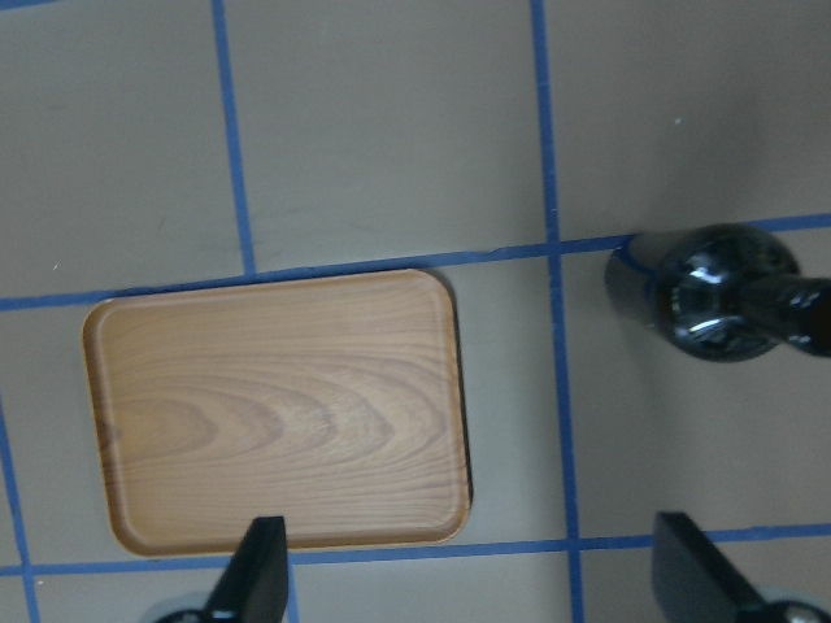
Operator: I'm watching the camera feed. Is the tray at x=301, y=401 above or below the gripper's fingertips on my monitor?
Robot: The tray at x=301, y=401 appears above the gripper's fingertips in the frame.
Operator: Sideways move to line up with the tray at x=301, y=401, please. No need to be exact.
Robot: To line the gripper up with the tray at x=301, y=401, it needs to move 4in to the left.
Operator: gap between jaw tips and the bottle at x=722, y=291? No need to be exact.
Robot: Measured at the fingertips, my distance to the bottle at x=722, y=291 is 8in.
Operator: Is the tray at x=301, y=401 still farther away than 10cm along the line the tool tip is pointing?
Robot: yes
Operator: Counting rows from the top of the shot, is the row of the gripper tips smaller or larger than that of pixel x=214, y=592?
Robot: The row number is smaller for the gripper tips.
